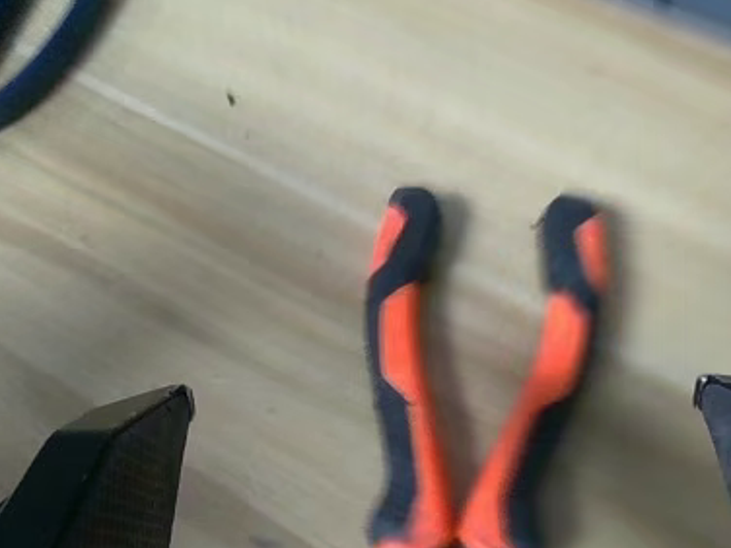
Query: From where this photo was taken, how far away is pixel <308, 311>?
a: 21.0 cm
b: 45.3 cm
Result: a
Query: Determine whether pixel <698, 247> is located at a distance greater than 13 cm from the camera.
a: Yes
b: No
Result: a
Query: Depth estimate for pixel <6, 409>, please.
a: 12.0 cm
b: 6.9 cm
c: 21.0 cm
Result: c
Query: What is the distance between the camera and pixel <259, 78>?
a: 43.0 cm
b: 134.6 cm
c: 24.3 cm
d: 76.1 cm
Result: c
